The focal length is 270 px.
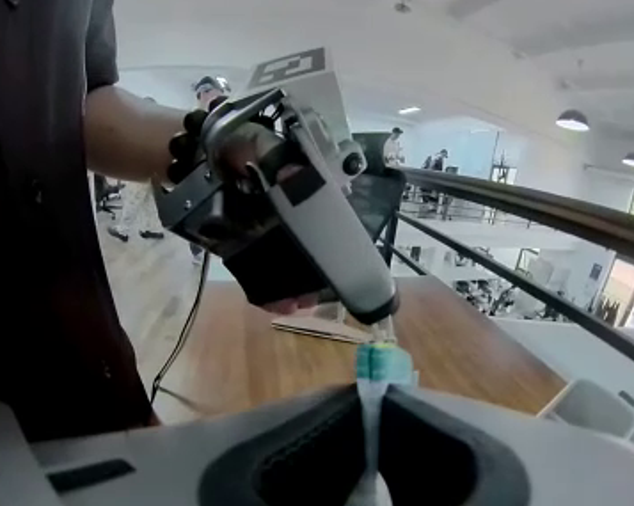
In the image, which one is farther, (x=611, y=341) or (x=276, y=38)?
(x=276, y=38)

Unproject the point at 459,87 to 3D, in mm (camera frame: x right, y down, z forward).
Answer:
(2392, -2953, 3796)

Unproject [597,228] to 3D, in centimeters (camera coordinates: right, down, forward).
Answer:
(52.3, -4.7, 33.4)

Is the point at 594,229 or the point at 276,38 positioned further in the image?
the point at 276,38

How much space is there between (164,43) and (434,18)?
14.081 feet

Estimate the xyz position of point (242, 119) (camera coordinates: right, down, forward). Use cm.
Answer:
(-4.3, -7.2, 13.8)

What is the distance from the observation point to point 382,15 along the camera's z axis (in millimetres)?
3236

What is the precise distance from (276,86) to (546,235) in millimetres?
7406

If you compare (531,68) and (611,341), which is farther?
(531,68)

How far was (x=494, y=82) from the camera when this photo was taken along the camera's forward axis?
3663 mm

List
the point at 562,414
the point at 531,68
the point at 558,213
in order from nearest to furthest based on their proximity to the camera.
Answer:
the point at 562,414, the point at 558,213, the point at 531,68

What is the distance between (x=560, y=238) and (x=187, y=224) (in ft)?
25.562

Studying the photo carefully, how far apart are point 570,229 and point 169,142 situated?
670 mm

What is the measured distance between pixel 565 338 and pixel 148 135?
7.711 feet

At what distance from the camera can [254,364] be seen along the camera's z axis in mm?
385

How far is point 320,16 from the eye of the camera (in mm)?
3263

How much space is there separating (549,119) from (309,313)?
647.4 centimetres

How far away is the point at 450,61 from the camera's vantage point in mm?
3566

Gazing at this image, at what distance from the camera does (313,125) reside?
156 millimetres

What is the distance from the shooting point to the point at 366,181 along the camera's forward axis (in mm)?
1080

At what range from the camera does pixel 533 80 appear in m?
3.500

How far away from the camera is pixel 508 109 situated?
3.894 meters

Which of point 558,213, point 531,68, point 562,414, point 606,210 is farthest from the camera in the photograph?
point 531,68
